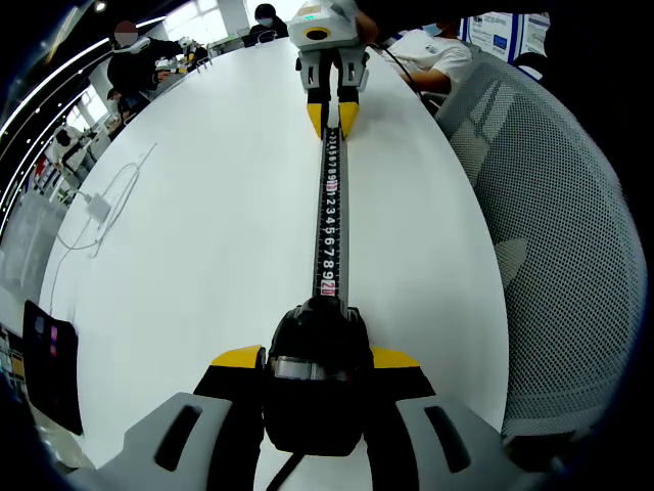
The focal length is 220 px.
The photo places the surface at x=374, y=229 at a depth of 194mm.
Of the surface at x=366, y=137 and the surface at x=258, y=247, nearest the camera position is the surface at x=258, y=247.
The surface at x=165, y=247 is at a depth of 214mm.
Seen from the camera, the surface at x=283, y=90 lies at a depth of 373mm.
Between the surface at x=289, y=294 and the surface at x=334, y=128, the one more in the foreground is the surface at x=289, y=294.
A straight line from the surface at x=165, y=247 to the surface at x=289, y=294 would be 173mm long.
